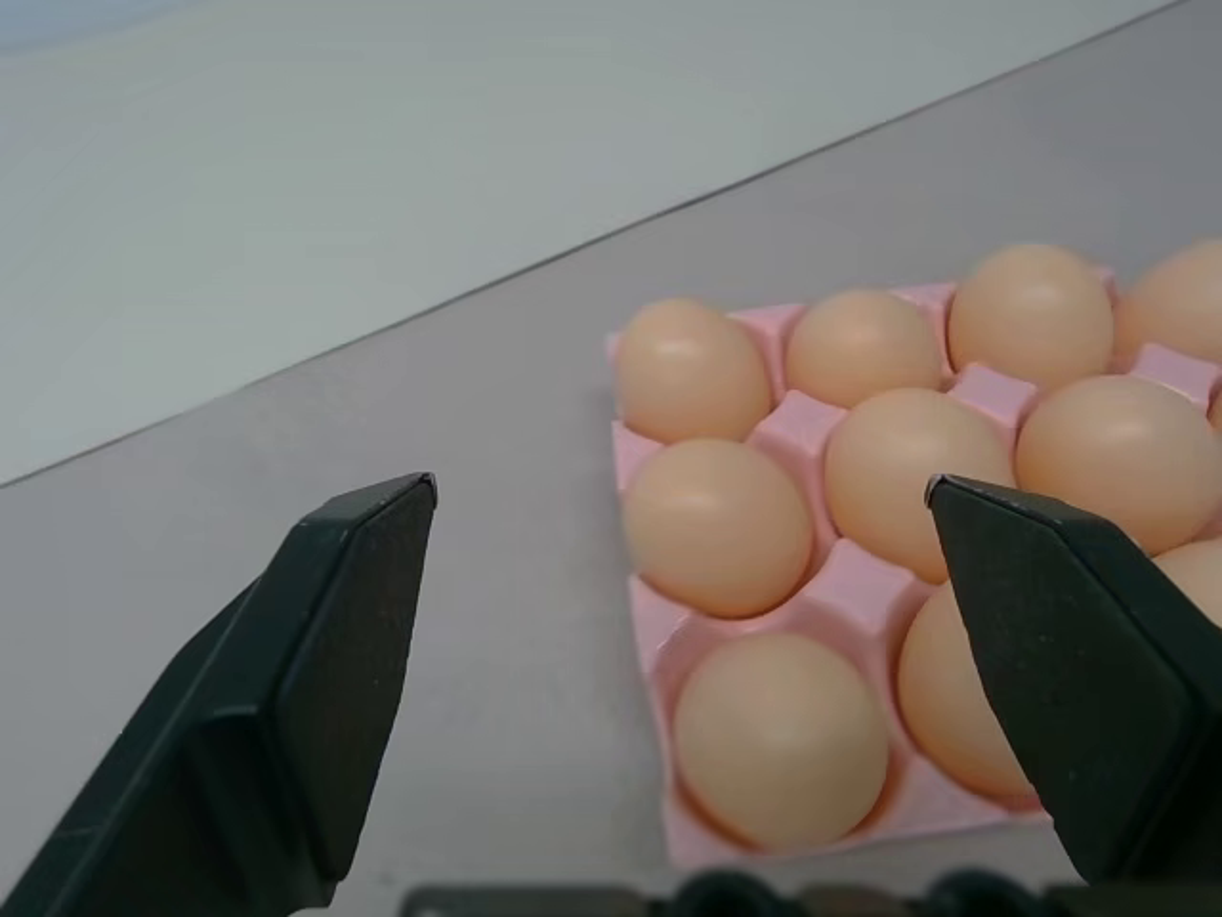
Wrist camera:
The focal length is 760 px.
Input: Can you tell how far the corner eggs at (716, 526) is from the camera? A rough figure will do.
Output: 6 in.
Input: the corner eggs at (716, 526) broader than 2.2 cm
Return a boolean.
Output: True
